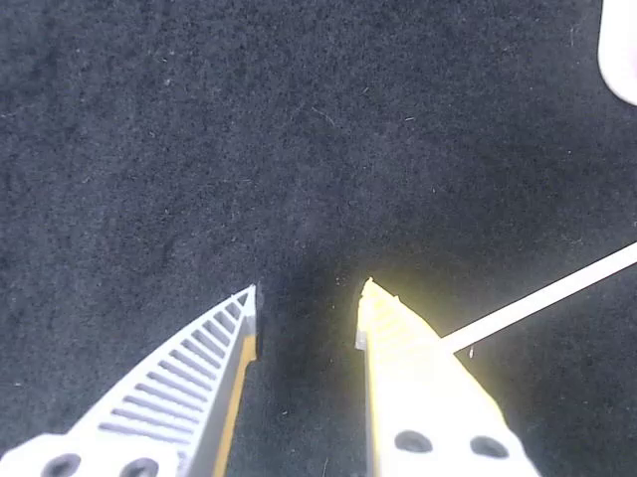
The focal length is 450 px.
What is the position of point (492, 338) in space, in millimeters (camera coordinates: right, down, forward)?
(63, 36, 156)

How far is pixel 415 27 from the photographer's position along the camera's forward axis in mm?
161

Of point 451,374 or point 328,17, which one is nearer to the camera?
point 451,374

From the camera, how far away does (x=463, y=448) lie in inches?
2.88

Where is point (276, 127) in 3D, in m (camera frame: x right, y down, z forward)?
(-0.011, -0.036, 0.154)

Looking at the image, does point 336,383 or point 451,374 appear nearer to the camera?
point 451,374

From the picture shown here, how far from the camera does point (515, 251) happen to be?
158 mm

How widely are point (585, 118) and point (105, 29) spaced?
171 mm

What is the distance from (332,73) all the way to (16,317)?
13.0cm

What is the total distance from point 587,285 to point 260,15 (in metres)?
0.148

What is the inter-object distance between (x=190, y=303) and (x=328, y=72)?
3.59 inches

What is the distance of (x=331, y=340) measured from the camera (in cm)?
15.0

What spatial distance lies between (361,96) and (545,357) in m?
0.110

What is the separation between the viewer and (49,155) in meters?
0.147

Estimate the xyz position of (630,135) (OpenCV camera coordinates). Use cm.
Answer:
(11.8, -3.6, 16.5)

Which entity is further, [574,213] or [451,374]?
[574,213]

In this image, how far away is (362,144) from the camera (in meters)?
0.156

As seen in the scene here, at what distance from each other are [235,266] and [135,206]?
38 millimetres

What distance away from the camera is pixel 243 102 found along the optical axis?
0.504 feet

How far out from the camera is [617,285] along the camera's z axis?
6.33 inches

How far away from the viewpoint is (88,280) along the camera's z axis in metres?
0.144
